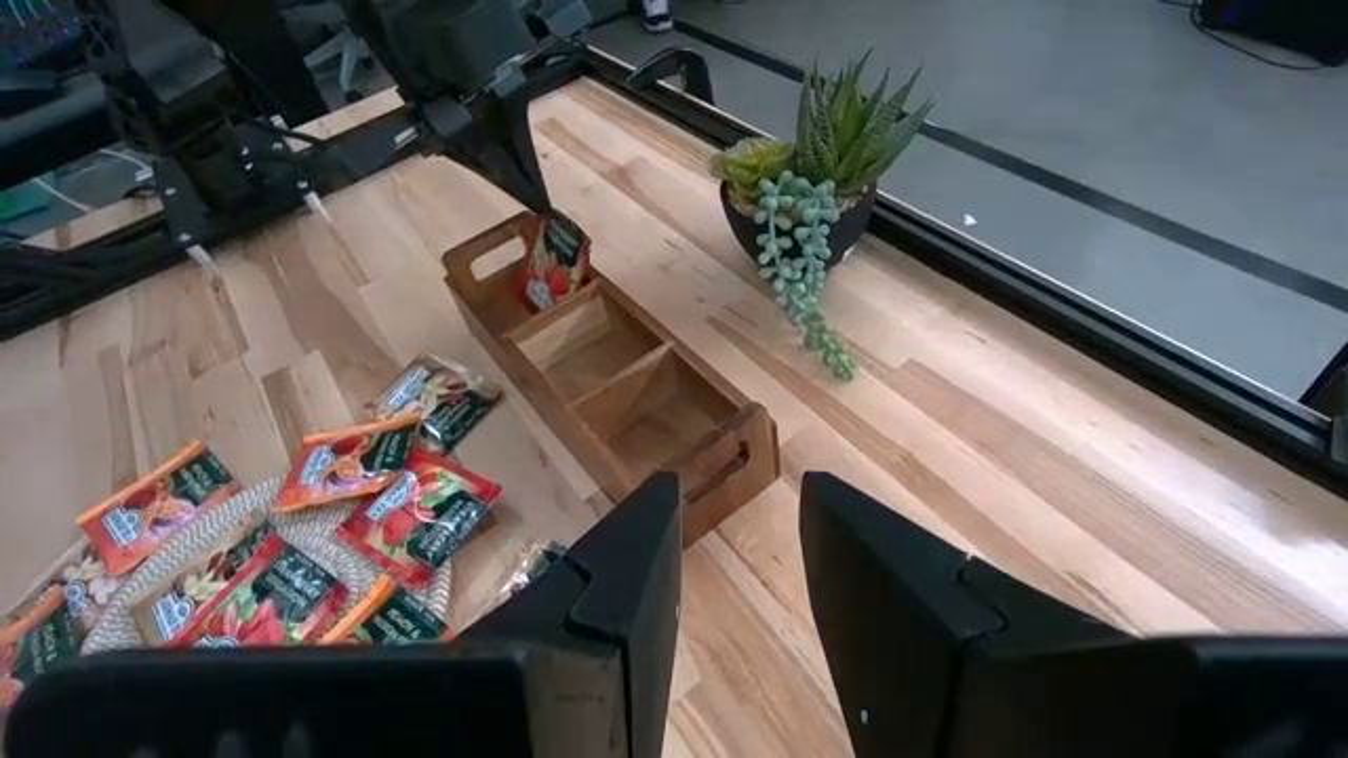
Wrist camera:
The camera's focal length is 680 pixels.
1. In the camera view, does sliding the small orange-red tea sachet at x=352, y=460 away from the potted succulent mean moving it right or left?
left
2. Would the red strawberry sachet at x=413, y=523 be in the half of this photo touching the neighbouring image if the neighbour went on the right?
no
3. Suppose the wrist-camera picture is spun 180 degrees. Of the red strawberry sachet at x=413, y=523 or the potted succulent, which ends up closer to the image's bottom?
the potted succulent
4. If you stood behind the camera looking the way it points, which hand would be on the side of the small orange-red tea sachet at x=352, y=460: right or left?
left
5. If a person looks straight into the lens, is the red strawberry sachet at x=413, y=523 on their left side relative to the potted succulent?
no
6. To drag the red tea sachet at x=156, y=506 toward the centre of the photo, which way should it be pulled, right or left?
right
